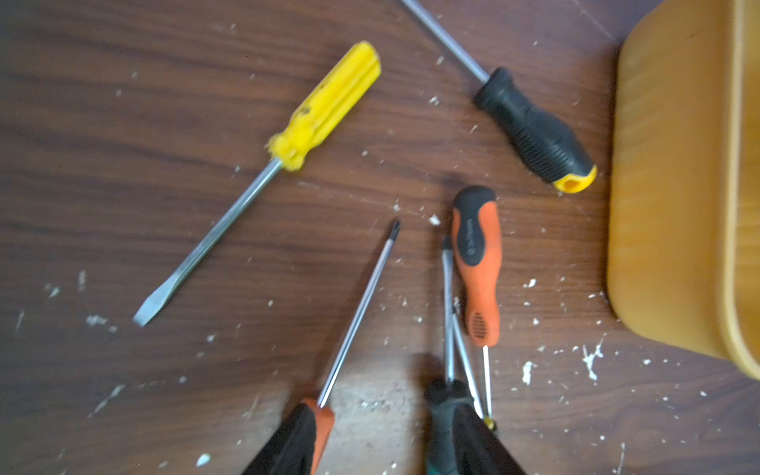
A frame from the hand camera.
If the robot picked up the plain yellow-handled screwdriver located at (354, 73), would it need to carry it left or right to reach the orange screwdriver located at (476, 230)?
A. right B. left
A.
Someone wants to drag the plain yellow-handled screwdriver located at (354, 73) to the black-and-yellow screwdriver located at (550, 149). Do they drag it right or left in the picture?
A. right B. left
A.
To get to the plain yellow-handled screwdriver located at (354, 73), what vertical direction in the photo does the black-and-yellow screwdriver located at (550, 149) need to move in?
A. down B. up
B.
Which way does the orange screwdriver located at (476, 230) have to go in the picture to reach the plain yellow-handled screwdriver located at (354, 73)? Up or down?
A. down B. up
B.
